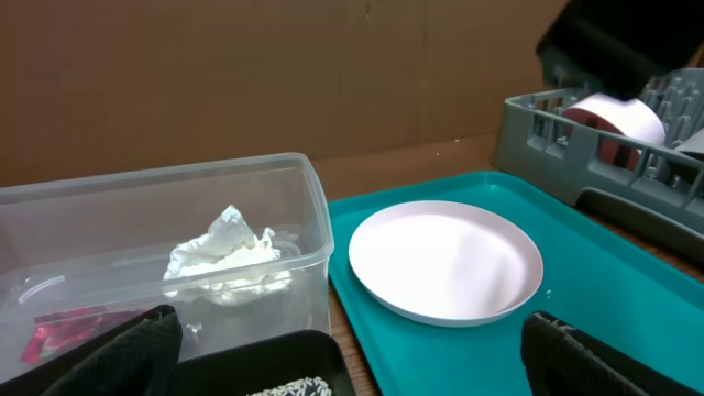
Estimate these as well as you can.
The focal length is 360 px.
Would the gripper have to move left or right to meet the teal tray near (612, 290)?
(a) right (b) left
a
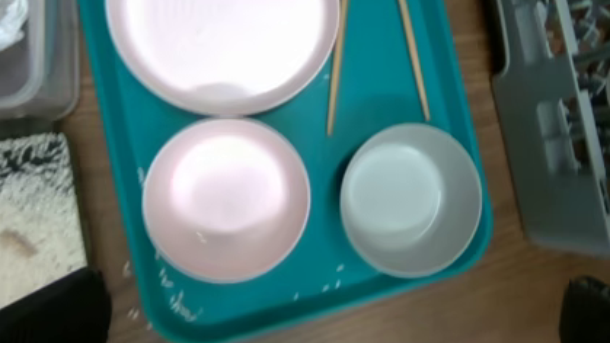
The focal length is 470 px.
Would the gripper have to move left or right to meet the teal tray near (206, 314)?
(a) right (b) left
b
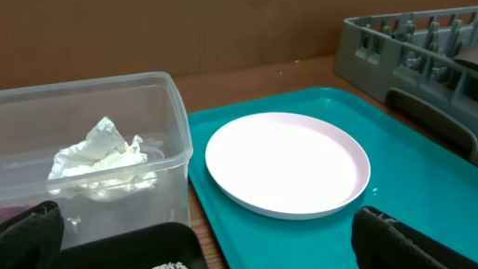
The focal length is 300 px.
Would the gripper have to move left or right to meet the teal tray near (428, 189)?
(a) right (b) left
a
